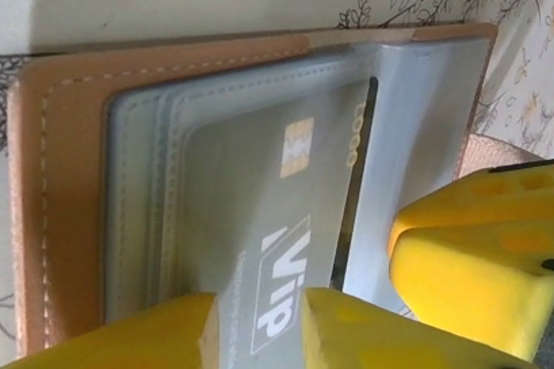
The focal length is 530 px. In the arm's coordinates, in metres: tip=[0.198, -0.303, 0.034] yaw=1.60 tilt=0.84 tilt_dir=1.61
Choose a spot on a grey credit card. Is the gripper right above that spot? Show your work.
Grey credit card: pixel (274, 190)
Going straight down, the gripper lands at: (224, 291)
Gap right in the picture ≈ 0.014 m
Gap up in the picture ≈ 0.017 m
Picture right, in the arm's axes = (cos(yaw), sin(yaw)) = (cos(1.60), sin(1.60)) = (-0.029, 1.000)
Picture up, in the arm's axes = (-sin(yaw), cos(yaw)) = (-1.000, -0.029)
Move = gap right × picture right + gap up × picture up = 0.014 × (-0.029, 1.000) + 0.017 × (-1.000, -0.029) = (-0.017, 0.014) m
Target = tip + move = (0.198, -0.303) + (-0.017, 0.014) = (0.181, -0.289) m
Length of the move = √((-0.017)² + 0.014²) = 0.022 m
Lined up (within 0.02 m)? 0.022 ≥ 0.02, so no
